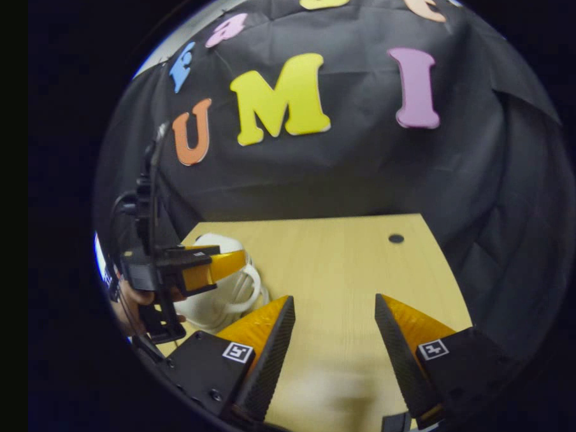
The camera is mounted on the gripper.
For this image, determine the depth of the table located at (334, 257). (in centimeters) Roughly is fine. 58 centimeters.
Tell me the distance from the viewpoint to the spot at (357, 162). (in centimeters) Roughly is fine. 61 centimeters.
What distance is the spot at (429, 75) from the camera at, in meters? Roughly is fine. 0.36 meters.
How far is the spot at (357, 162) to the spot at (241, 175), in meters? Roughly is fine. 0.46 meters.
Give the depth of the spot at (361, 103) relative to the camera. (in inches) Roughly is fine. 19 inches.
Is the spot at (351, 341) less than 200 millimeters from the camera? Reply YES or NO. NO.
